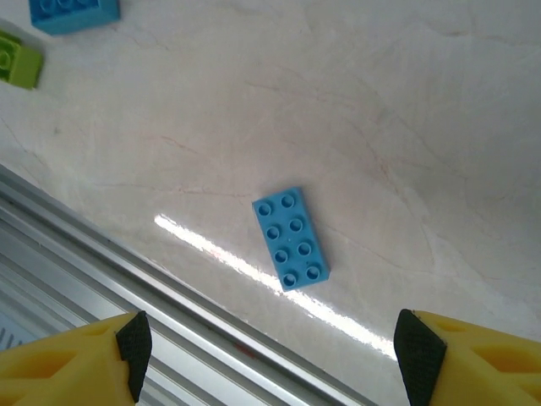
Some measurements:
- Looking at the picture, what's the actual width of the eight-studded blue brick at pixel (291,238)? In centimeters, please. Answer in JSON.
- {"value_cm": 3.3}
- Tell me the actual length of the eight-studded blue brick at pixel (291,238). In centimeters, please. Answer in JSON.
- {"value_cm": 6.3}
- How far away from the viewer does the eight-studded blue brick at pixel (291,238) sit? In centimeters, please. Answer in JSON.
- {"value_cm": 21.6}
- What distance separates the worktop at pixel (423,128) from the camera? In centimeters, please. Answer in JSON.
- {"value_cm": 20.9}
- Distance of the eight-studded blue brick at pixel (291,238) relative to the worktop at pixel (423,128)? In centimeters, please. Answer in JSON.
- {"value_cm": 10.9}
